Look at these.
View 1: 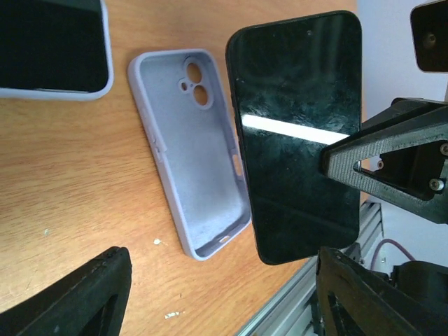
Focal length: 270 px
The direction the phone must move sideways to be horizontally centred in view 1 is left.
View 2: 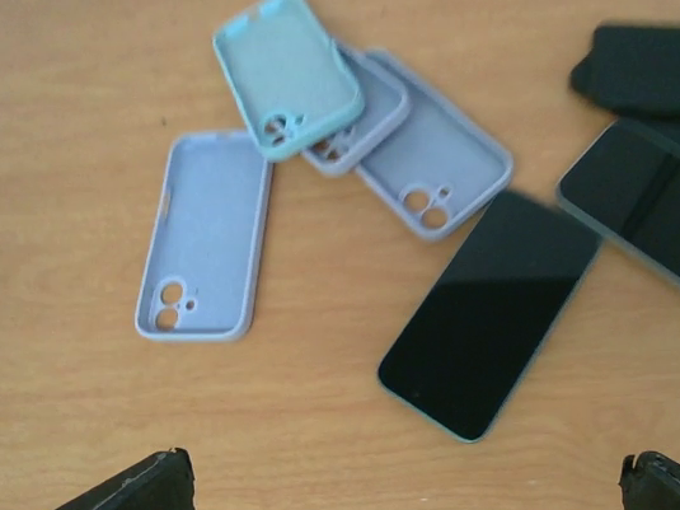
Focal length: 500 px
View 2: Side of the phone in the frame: right.
